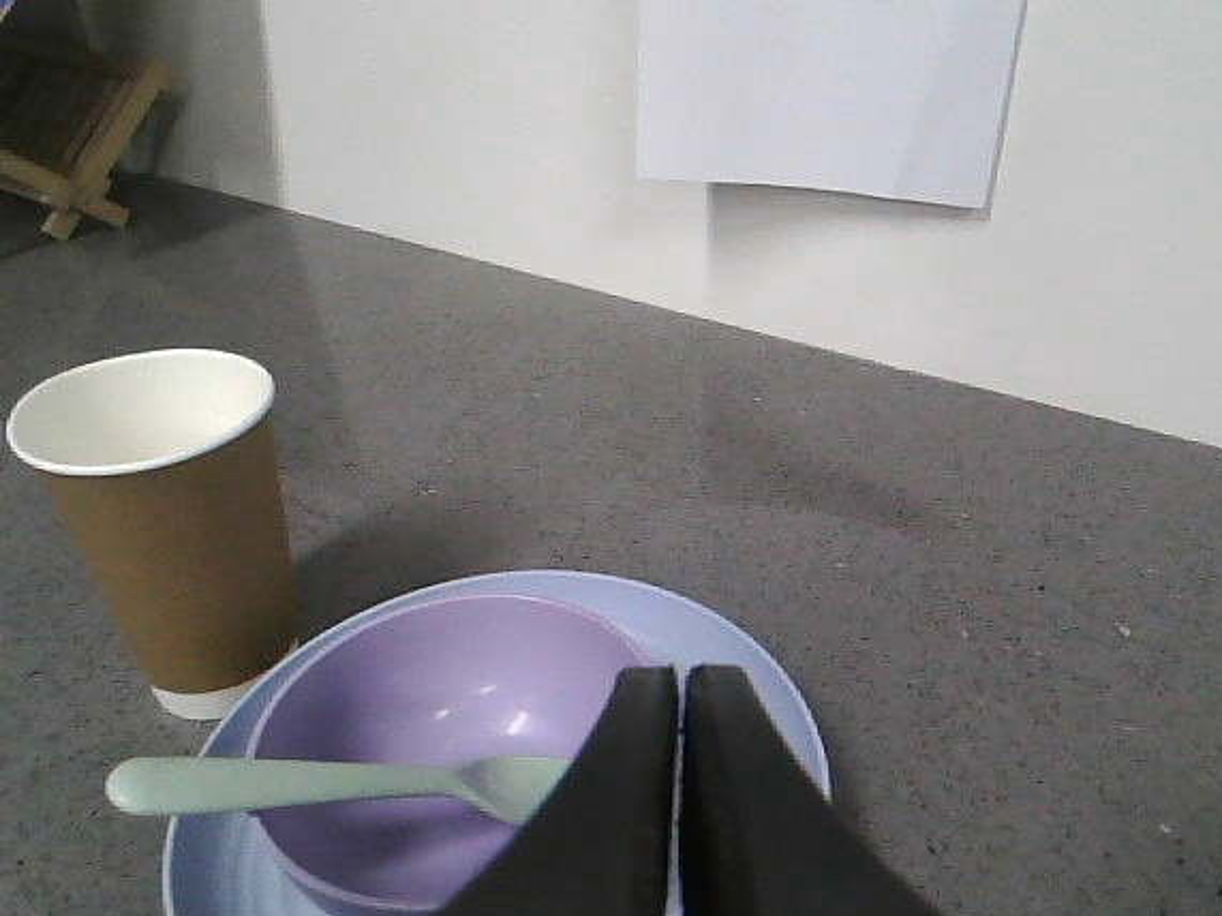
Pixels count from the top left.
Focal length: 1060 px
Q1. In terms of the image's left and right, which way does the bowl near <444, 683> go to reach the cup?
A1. Left

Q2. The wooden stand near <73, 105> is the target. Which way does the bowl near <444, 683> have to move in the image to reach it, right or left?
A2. Left

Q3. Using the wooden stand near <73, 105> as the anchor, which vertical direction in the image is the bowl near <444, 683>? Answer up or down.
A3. Down

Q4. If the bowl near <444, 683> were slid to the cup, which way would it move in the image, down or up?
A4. Up

